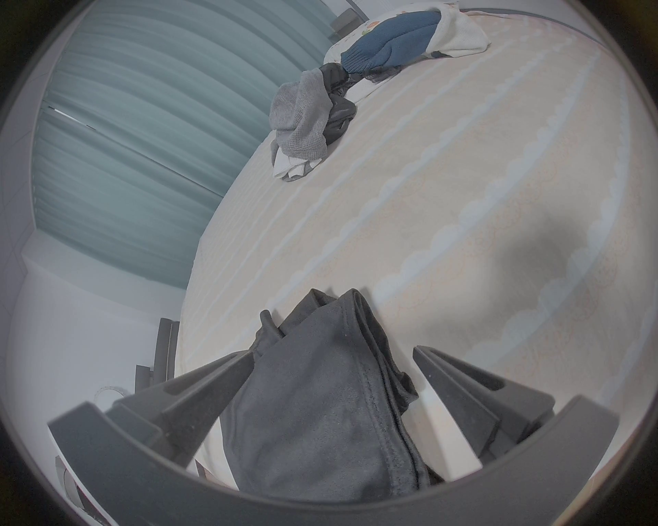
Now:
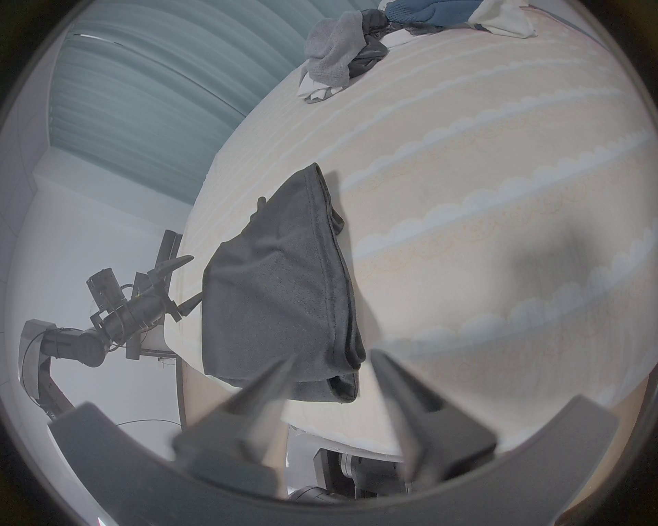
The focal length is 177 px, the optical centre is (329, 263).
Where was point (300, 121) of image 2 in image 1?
[284, 205]
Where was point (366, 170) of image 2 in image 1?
[400, 274]
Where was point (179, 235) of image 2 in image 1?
[175, 323]
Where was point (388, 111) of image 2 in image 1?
[394, 184]
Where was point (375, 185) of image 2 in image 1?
[421, 298]
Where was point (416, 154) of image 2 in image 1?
[461, 245]
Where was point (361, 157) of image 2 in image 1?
[385, 254]
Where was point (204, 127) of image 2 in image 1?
[184, 213]
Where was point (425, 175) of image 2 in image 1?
[483, 275]
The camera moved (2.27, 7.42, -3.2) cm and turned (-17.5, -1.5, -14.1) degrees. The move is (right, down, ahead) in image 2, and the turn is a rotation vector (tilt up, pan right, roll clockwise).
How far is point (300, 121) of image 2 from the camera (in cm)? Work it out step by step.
Same point in image 1: (284, 205)
Lens distortion: too large to triangulate
Depth by eye: about 29.5 cm
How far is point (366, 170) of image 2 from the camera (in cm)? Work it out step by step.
Same point in image 1: (400, 274)
Lens distortion: too large to triangulate
Depth by eye: about 15.9 cm
